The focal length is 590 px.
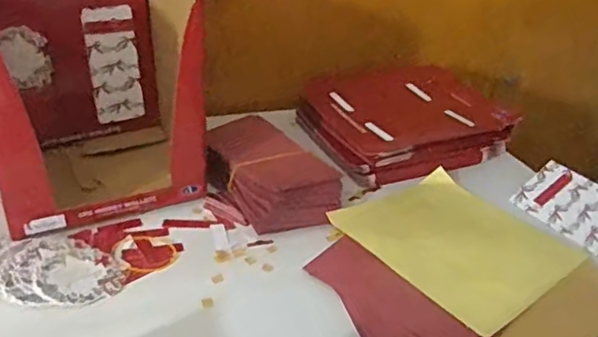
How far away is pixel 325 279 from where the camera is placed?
0.59m

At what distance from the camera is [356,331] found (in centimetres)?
53.7

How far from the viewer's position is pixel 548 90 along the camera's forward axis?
1.46m

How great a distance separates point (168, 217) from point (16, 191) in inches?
6.04

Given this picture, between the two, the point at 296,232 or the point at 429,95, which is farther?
the point at 429,95

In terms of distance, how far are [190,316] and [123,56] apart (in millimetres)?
364

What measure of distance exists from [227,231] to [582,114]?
3.747ft

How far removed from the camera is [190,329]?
0.53 metres

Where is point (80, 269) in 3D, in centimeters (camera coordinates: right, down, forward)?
(-20.3, 9.5, 57.1)

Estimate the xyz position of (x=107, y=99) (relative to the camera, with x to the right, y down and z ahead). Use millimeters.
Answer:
(-241, -88, 766)

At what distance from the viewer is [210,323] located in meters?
0.54

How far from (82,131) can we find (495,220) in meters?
0.53

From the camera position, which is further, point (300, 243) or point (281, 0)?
point (281, 0)

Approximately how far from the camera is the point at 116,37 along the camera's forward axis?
740 millimetres

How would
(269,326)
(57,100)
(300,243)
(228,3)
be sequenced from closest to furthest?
(269,326), (300,243), (57,100), (228,3)

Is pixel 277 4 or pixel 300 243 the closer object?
pixel 300 243

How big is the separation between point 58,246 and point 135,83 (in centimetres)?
26.1

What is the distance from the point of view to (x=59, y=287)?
0.55 m

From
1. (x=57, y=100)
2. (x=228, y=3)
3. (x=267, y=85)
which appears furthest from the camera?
(x=267, y=85)

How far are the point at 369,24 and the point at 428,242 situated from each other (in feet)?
1.49

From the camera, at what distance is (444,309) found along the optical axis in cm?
56.1

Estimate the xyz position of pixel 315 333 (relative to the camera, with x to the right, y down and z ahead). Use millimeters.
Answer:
(16, 150, 538)

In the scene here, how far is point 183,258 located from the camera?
610 mm
